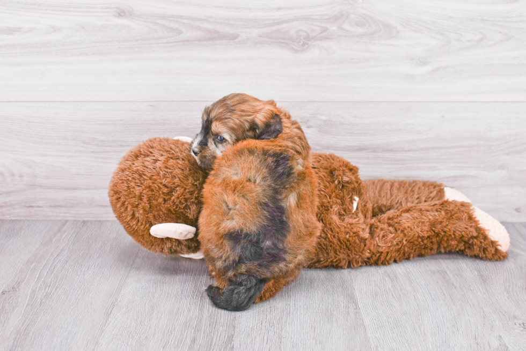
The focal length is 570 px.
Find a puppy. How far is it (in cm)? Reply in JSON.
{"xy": [254, 200], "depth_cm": 58.9}
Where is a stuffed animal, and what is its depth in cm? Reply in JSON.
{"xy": [339, 212], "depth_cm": 69.4}
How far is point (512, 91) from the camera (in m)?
0.772
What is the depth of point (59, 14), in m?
0.735
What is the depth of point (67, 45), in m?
0.746
